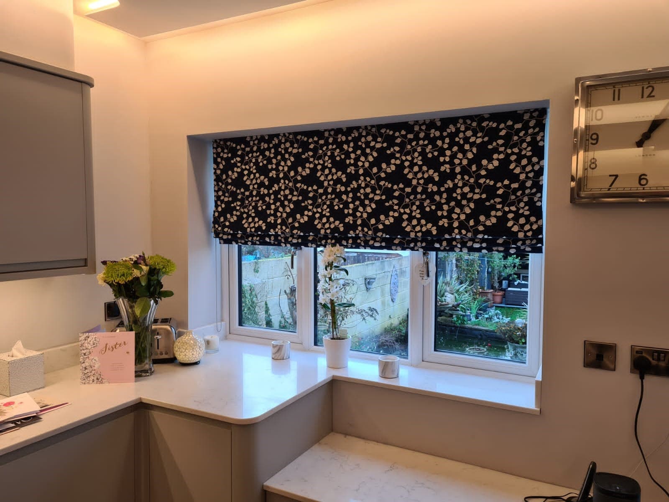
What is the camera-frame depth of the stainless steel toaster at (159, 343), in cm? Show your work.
Opposite edges: (112, 330), (176, 330)
Actual span across the line of sight ~ 30.3 cm
Span in the image = 176 - 112 = 64 px
Focal length ~ 480 px
Distance = focal length * actual span / span in the image = 480 * 30.3 / 64 = 227.2 cm
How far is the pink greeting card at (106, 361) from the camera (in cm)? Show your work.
Opposite edges: (79, 357), (134, 357)
Actual span across the line of sight ~ 22.6 cm
Span in the image = 134 - 79 = 55 px
Distance = focal length * actual span / span in the image = 480 * 22.6 / 55 = 197.2 cm
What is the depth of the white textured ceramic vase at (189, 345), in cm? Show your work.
Opposite edges: (189, 330), (189, 364)
Actual span across the line of sight ~ 16.1 cm
Span in the image = 364 - 330 = 34 px
Distance = focal length * actual span / span in the image = 480 * 16.1 / 34 = 227.3 cm
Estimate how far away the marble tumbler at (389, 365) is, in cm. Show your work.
Opposite edges: (389, 355), (389, 378)
Actual span across the line of sight ~ 9.9 cm
Span in the image = 378 - 355 = 23 px
Distance = focal length * actual span / span in the image = 480 * 9.9 / 23 = 206.6 cm
